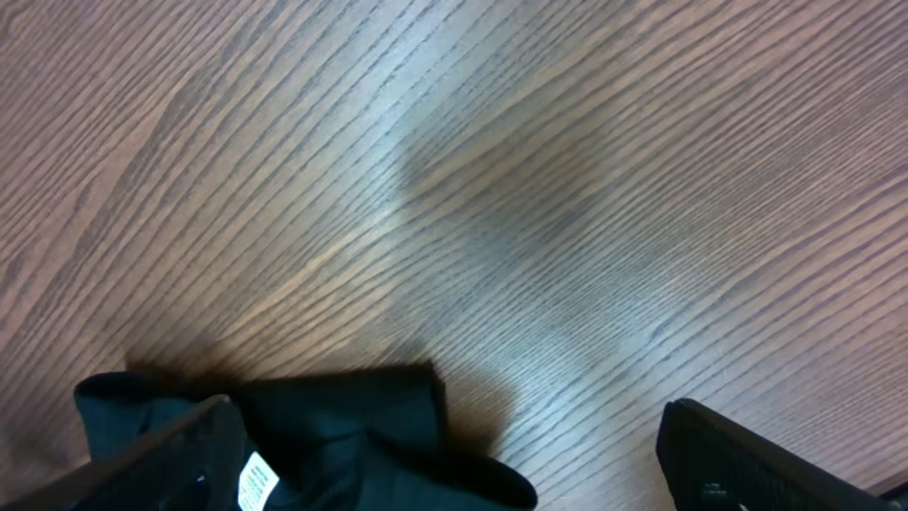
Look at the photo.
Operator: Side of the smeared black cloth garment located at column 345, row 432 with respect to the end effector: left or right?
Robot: left
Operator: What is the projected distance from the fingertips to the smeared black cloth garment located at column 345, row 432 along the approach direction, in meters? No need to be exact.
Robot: 0.16 m
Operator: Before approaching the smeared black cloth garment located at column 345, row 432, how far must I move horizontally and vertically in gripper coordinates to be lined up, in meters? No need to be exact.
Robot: 0.07 m to the left, then 0.16 m down
